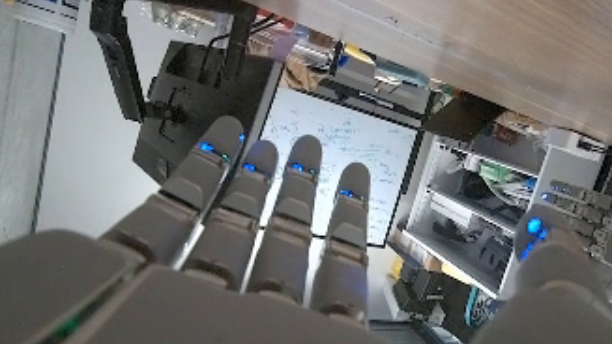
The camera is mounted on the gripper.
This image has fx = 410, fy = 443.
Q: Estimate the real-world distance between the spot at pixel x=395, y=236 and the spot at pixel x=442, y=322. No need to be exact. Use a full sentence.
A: The distance separating the spot at pixel x=395, y=236 and the spot at pixel x=442, y=322 is roughly 27 in.
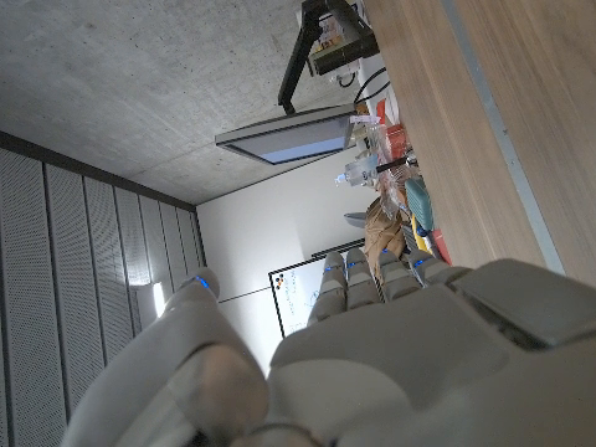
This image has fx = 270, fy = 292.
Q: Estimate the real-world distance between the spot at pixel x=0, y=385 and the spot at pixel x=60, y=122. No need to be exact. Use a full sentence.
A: The distance separating the spot at pixel x=0, y=385 and the spot at pixel x=60, y=122 is roughly 42 in.
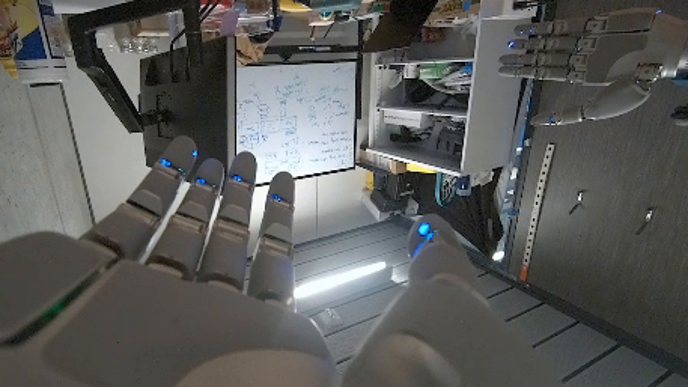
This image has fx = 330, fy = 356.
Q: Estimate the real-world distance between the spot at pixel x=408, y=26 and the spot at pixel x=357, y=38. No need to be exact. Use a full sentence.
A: The distance separating the spot at pixel x=408, y=26 and the spot at pixel x=357, y=38 is roughly 63 in.
